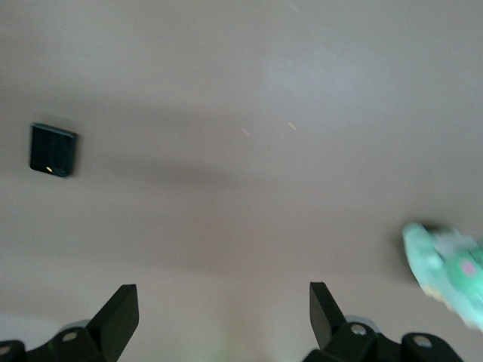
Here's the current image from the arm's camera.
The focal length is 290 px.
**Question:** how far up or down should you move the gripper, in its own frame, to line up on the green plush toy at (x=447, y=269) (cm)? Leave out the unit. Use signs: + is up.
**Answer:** -10

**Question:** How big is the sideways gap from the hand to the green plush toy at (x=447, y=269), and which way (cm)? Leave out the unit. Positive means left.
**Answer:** -32

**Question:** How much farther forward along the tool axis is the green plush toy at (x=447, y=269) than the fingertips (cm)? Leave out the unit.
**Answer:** 26

